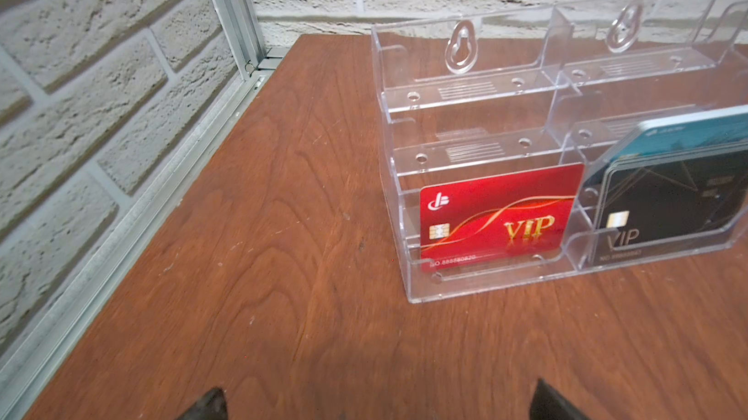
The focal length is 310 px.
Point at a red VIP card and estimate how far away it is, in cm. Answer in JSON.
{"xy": [502, 216], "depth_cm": 16.3}
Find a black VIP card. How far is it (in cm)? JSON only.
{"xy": [670, 195], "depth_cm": 15.9}
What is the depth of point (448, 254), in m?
0.174
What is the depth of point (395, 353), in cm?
16.1
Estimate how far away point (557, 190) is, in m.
0.158
